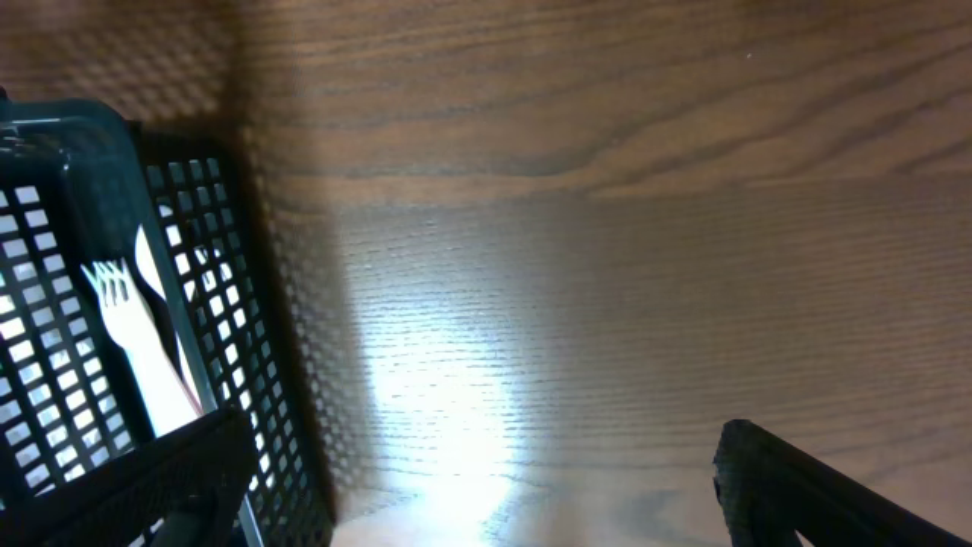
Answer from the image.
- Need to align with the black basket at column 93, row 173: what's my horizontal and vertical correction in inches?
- left 8.3 inches; up 0.4 inches
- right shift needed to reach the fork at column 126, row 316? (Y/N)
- N
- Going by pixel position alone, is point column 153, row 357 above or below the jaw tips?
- above
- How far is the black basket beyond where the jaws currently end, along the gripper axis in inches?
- approx. 7.4 inches
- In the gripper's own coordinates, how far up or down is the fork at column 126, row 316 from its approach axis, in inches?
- down 2.6 inches
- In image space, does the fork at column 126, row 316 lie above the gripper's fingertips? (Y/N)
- Y
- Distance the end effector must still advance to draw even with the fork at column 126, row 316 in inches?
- approx. 6.5 inches
